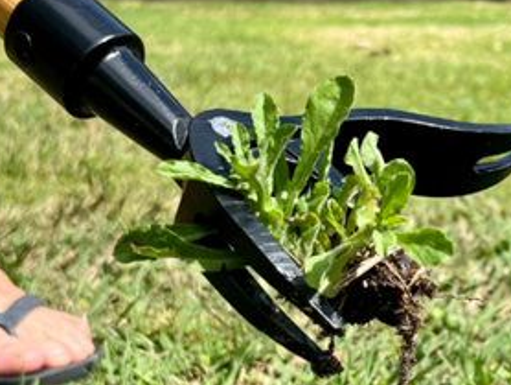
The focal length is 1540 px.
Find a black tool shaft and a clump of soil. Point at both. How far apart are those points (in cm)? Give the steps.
Black tool shaft: at (94, 67), depth ≈ 85.1 cm
Clump of soil: at (390, 308), depth ≈ 85.9 cm
Offset across the image ≈ 21.2 cm
Depth offset = 85.9 - 85.1 = 0.8 cm
Total distance = √(offset across the image² + depth offset²) = √(21.2² + 0.8²) = 21.2 cm
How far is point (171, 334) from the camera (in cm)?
129.7
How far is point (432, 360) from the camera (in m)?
1.225
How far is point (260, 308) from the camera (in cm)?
85.5
